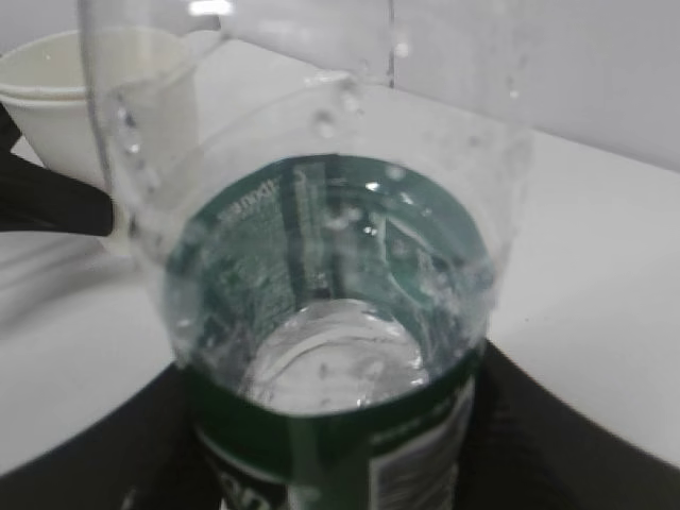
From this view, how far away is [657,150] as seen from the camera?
35.2 centimetres

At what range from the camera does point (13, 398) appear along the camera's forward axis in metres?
0.229

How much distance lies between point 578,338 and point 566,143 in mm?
209

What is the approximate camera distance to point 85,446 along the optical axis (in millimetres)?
71

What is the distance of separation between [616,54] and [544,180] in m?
0.091

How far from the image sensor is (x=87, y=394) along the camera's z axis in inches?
8.94

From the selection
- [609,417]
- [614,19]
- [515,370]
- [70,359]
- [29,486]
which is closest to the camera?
[29,486]

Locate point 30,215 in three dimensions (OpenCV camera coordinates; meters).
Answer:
(-0.136, -0.009, 0.228)

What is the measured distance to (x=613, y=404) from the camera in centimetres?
19.8

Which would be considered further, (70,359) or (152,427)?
(70,359)

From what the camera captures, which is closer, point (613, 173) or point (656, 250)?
point (656, 250)

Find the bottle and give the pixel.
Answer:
[320, 320]

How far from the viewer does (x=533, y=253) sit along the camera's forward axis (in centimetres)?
28.3

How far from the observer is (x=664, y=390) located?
0.201 meters

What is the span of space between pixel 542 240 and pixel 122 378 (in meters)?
0.225

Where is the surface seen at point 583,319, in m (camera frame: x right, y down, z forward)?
(0.109, 0.038, 0.237)

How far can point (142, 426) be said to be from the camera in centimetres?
7.6

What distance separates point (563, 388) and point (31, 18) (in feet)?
2.568
